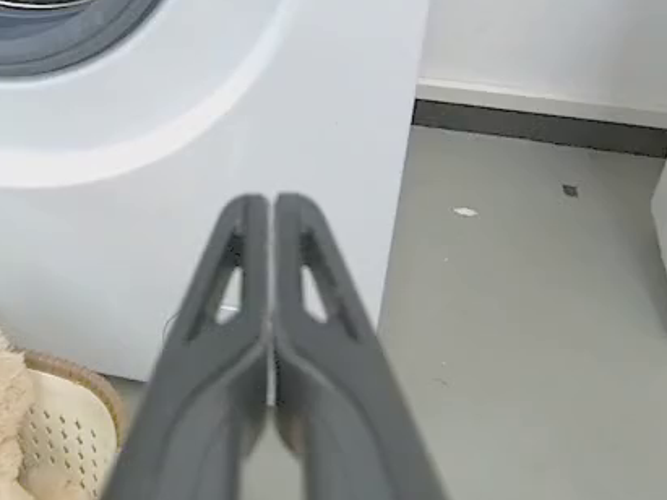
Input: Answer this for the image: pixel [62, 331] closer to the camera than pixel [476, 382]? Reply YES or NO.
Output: YES
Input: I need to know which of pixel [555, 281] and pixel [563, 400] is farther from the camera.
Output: pixel [555, 281]
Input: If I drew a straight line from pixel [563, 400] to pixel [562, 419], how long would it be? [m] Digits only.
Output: 0.023
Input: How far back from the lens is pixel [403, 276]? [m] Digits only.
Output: 0.860
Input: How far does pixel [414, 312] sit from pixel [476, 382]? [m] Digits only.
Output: 0.097
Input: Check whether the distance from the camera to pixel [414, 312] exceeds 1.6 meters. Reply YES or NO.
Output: NO
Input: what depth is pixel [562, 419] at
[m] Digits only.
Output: 0.743
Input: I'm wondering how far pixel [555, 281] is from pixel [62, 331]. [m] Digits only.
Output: 0.511
